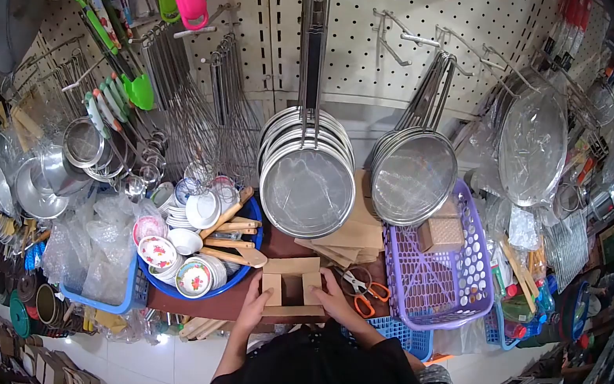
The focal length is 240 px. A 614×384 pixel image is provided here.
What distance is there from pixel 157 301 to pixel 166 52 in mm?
642

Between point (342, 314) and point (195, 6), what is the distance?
0.550 meters

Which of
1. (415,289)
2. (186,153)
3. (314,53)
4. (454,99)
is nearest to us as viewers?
(314,53)

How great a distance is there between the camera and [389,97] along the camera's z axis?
45.2cm

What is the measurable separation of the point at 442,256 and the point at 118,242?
97.0 centimetres

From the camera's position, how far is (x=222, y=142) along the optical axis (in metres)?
0.550

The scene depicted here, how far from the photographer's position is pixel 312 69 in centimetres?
28.6

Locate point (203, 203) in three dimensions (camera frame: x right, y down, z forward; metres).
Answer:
(-0.221, 0.026, 0.484)

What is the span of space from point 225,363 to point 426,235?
2.064ft

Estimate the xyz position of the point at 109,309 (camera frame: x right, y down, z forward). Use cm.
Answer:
(-53.2, 32.4, 43.2)

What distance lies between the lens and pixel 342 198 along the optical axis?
431 mm

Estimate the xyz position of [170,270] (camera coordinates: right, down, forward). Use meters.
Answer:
(-0.314, 0.183, 0.474)

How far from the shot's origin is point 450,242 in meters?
0.619

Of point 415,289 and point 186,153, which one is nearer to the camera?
point 186,153

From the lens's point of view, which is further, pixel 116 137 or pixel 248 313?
pixel 248 313

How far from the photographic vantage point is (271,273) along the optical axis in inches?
20.42

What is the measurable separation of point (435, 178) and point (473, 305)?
412 mm

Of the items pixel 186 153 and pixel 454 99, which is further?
pixel 186 153

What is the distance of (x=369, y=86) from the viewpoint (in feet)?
1.419

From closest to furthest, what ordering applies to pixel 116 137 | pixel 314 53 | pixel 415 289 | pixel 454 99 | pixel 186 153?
pixel 314 53
pixel 116 137
pixel 454 99
pixel 186 153
pixel 415 289

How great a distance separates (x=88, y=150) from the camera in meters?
0.319

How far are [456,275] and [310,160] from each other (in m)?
0.625

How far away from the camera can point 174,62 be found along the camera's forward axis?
29.2cm
